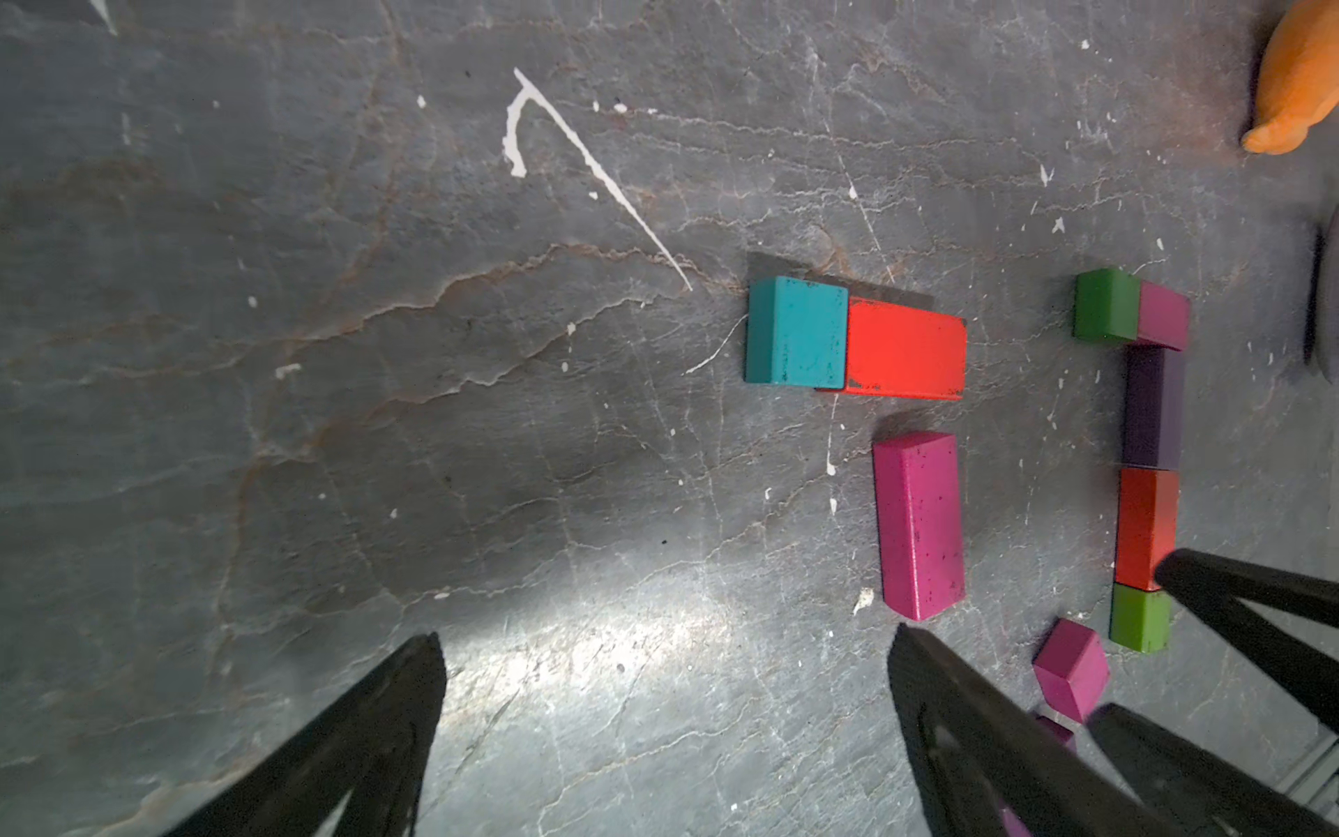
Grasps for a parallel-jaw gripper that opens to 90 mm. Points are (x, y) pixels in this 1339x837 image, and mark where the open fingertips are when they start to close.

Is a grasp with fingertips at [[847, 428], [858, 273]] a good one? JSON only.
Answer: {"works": true}

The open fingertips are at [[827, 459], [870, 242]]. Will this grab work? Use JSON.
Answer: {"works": true}

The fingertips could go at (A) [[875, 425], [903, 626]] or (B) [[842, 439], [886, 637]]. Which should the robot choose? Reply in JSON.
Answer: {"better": "A", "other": "slips"}

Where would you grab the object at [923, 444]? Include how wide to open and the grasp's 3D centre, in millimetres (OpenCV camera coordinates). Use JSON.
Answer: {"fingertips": [[845, 558], [964, 501]], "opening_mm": 68, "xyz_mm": [94, 46, 183]}

